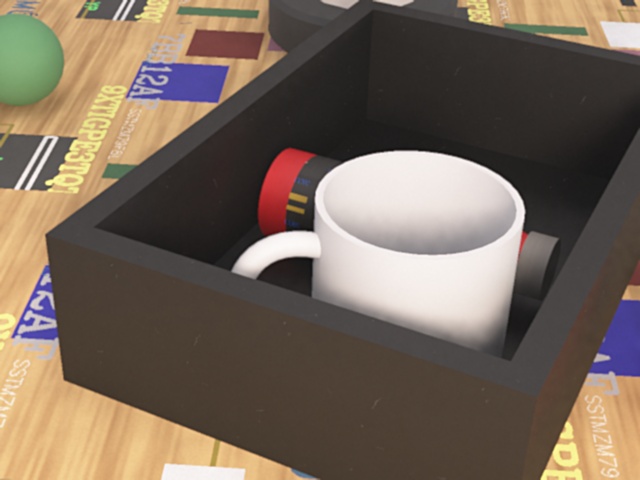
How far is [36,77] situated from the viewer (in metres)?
0.66

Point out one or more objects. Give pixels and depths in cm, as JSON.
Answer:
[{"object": "ball", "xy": [28, 60], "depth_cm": 64.8}]

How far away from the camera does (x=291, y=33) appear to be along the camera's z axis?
2.454 ft

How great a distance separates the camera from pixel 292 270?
536 millimetres

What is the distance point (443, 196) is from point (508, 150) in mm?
184

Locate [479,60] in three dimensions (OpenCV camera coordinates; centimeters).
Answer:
(9.2, -10.3, 62.2)

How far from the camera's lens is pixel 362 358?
380 millimetres

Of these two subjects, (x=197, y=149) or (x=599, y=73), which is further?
(x=599, y=73)

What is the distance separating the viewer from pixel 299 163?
53.2cm

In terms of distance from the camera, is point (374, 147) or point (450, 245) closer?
point (450, 245)

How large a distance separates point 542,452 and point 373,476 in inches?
2.53

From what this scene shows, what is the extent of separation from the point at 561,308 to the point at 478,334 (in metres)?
0.04

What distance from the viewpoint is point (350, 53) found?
0.62 m

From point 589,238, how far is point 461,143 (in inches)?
8.94

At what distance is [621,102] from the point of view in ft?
1.96

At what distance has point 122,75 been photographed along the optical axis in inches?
28.57

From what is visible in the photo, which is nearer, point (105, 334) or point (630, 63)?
point (105, 334)

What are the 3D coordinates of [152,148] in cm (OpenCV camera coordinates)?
(-9.9, -5.4, 64.2)
